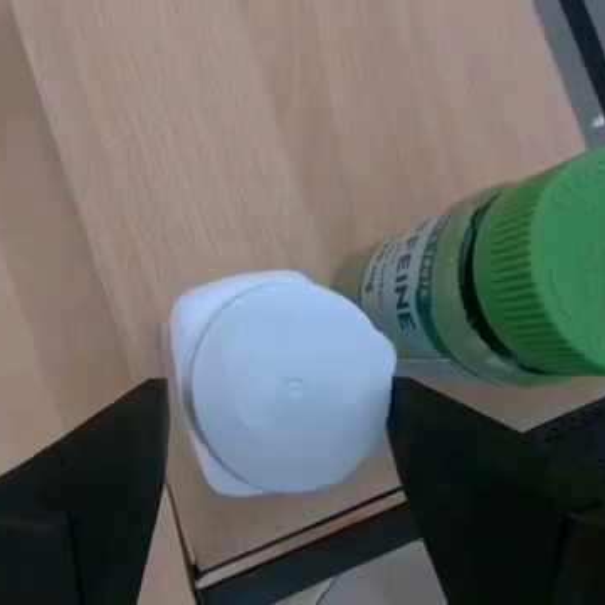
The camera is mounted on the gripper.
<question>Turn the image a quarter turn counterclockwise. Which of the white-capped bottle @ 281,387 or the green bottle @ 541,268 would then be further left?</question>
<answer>the green bottle</answer>
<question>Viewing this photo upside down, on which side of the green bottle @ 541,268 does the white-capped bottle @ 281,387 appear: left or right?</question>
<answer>right</answer>
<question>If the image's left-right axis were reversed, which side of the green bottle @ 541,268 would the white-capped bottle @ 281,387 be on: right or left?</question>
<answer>right</answer>
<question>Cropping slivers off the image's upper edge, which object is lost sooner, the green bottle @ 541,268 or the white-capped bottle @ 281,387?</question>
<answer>the green bottle</answer>
